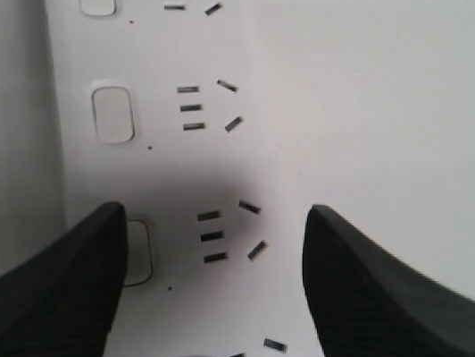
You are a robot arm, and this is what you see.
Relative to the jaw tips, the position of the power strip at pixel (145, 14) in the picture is higher.
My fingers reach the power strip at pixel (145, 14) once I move 2 cm to the left, 6 cm up and 6 cm forward.
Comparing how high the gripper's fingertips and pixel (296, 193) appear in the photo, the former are lower.
